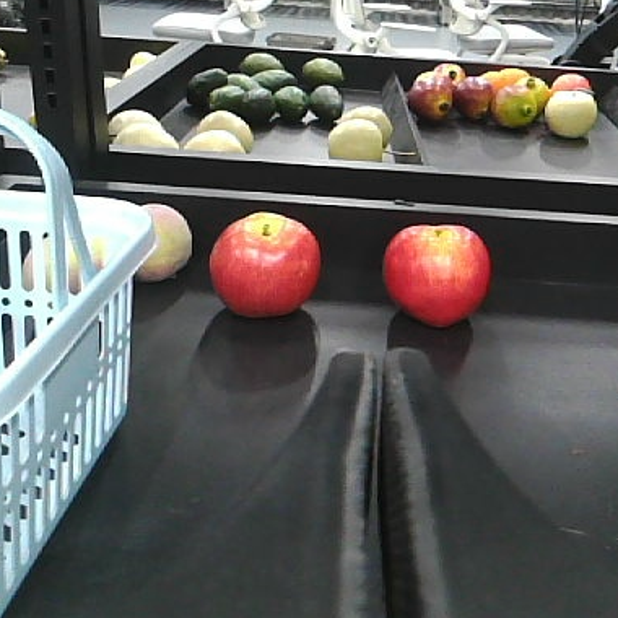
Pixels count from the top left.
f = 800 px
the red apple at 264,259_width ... 9.7 centimetres
